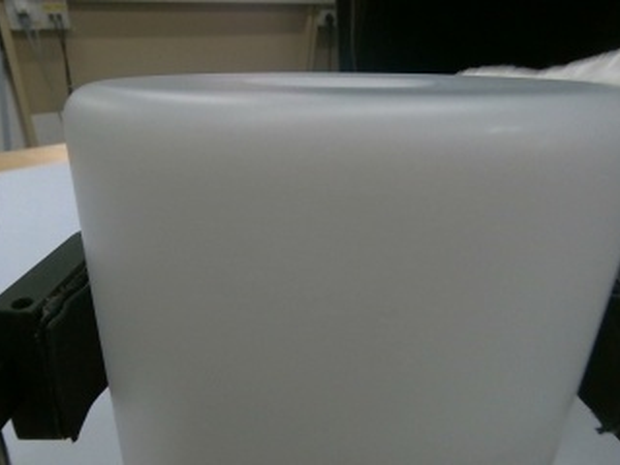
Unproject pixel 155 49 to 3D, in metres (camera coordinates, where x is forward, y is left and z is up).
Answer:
(1.450, 0.548, 0.652)

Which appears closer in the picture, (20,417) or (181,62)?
(20,417)

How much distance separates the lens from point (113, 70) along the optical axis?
4.599ft

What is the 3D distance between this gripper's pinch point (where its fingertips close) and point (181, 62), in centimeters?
161.9

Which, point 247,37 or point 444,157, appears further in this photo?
point 247,37

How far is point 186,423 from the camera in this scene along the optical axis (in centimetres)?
6.4

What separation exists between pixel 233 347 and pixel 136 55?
1.618m

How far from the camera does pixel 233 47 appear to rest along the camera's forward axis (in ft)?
5.269

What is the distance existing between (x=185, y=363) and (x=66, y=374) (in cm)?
2.5

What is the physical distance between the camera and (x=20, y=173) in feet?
1.044

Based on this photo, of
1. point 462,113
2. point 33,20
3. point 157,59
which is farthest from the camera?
point 157,59

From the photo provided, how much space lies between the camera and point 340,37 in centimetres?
145.4

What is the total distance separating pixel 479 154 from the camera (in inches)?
1.96

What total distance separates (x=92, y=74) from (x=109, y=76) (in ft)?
0.186

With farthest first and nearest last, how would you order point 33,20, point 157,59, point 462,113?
point 157,59 > point 33,20 > point 462,113

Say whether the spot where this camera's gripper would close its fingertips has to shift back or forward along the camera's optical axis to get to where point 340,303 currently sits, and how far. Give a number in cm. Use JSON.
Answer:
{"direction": "back", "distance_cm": 5.6}

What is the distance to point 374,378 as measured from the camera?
0.059 m

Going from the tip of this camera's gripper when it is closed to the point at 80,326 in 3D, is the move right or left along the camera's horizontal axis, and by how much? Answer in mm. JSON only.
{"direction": "left", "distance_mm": 41}

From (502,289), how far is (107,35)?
63.30 inches

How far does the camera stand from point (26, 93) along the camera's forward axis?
1.298 m

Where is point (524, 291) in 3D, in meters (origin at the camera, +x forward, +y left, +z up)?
(0.055, -0.027, -0.007)

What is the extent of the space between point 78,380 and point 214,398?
0.095 ft

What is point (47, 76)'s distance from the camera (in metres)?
1.300

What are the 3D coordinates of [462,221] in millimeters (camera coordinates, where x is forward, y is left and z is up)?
(53, -18, 1)

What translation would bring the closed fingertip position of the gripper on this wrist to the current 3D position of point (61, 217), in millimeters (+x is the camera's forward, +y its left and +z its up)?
(163, 172, 12)
